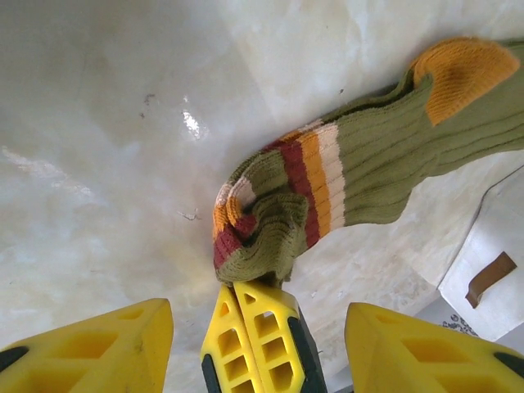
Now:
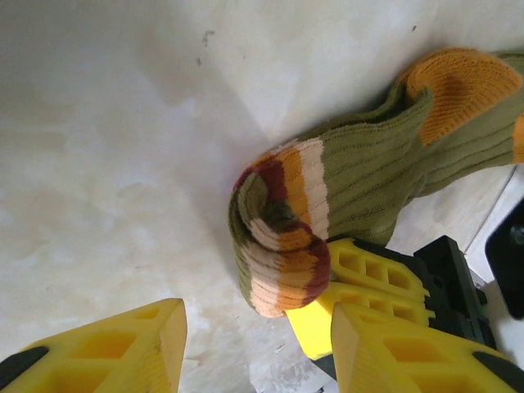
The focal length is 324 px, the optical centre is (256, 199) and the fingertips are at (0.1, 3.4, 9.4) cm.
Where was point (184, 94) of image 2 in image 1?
[130, 139]
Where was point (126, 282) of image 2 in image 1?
[83, 282]
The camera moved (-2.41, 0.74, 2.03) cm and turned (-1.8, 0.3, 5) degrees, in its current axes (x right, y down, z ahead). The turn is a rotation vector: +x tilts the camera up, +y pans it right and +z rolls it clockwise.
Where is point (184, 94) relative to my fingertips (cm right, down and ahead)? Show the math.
Match in image 1: (130, 139)
Lens distortion: small
Without the rotation = (130, 139) rotated by (1.8, -0.3, -5) degrees = (122, 140)
Parallax in x = 122 - 184 = -62 px
Pixels from centre = 122 - 256 = -134 px
Depth = (focal length * move right - pixels from centre * move ahead) / parallax = (324 * (-2.41) - (-134) * 2.03) / (-62) = (-780.84 - (-272.02)) / (-62) = -508.82 / (-62) = 8.2 cm
Right of the camera = (x - centre x) * depth / focal length = (184 - 256) * 8.2 / 324 = -1.8 cm
Down from the camera = (y - centre y) * depth / focal length = (94 - 199) * 8.2 / 324 = -2.7 cm
Offset = (right, down, depth) - fingertips = (-1.8, -2.7, 8.2) - (0.1, 3.4, 9.4) = (-1.9, -6.1, -1.2) cm
Between the fingers? no
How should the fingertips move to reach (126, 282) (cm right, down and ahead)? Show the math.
Match in image 1: (83, 282)
Lens distortion: small
Without the rotation = (83, 282) rotated by (1.8, -0.3, -5) degrees = (90, 286)
Parallax in x = 90 - 126 = -36 px
Pixels from centre = 90 - 256 = -166 px
Depth = (focal length * move right - pixels from centre * move ahead) / parallax = (324 * (-2.41) - (-166) * 2.03) / (-36) = (-780.84 - (-336.98)) / (-36) = -443.86 / (-36) = 12.3 cm
Right of the camera = (x - centre x) * depth / focal length = (126 - 256) * 12.3 / 324 = -4.9 cm
Down from the camera = (y - centre y) * depth / focal length = (282 - 199) * 12.3 / 324 = 3.2 cm
Offset = (right, down, depth) - fingertips = (-4.9, 3.2, 12.3) - (0.1, 3.4, 9.4) = (-5.0, -0.2, 2.9) cm
Between the fingers? no
